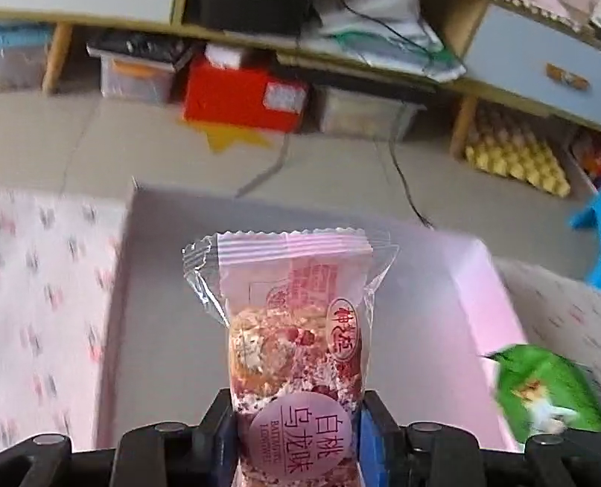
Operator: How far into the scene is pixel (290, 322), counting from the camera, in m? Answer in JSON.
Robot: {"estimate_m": 0.139}
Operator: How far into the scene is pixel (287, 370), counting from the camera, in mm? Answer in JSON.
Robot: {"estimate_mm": 134}
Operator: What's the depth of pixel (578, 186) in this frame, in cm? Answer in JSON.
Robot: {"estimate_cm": 130.3}
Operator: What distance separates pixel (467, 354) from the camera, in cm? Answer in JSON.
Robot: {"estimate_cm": 36.3}
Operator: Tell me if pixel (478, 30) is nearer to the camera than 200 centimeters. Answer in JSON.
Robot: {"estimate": true}
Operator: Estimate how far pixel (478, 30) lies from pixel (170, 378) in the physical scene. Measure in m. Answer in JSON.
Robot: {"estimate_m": 0.913}
